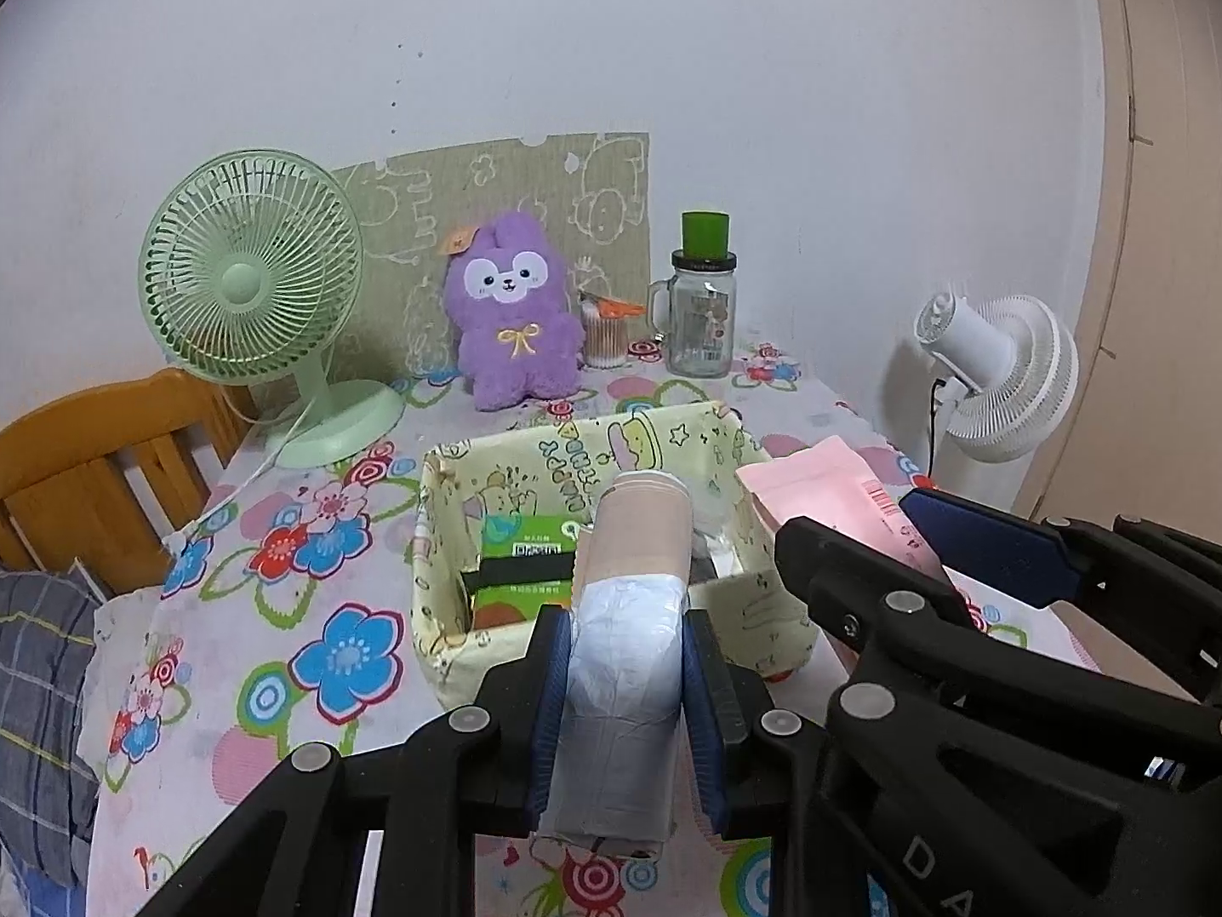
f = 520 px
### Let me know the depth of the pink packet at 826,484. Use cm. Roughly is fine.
The camera is 14 cm from the pink packet at 826,484.

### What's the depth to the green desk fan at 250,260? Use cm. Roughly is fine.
Maybe 31 cm.

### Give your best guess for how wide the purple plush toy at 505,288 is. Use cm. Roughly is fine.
I'd put it at 12 cm.

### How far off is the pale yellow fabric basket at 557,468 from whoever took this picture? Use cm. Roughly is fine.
The depth is 33 cm.

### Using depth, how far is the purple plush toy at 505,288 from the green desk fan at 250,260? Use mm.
Just about 270 mm.

